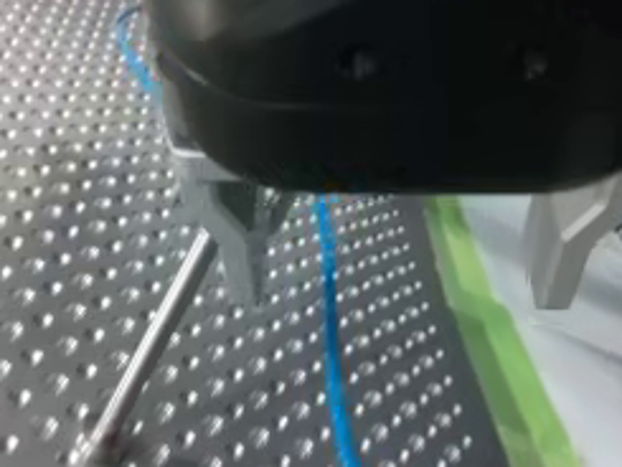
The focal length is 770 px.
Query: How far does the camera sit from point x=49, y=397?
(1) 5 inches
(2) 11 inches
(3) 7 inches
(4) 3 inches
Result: 2
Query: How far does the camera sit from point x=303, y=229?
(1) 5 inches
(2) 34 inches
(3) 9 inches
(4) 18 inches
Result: 4
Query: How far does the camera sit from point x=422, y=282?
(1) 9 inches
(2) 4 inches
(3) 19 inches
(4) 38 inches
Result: 3
